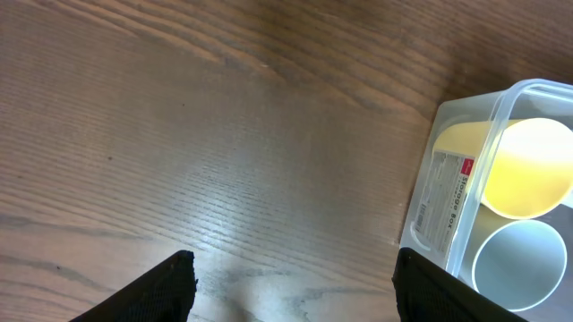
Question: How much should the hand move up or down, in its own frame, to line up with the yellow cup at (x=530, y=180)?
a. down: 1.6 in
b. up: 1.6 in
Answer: a

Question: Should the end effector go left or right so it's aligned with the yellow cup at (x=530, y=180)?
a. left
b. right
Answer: b

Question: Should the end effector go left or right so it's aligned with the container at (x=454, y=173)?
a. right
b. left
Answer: a

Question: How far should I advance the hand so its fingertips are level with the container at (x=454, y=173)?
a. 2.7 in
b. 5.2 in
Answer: b

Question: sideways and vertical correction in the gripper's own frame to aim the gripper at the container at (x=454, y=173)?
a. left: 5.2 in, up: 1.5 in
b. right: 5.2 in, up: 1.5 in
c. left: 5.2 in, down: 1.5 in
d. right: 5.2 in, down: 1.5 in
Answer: d

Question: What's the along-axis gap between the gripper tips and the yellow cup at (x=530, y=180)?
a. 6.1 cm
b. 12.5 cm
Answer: b

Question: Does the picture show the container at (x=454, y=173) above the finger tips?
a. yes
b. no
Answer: a

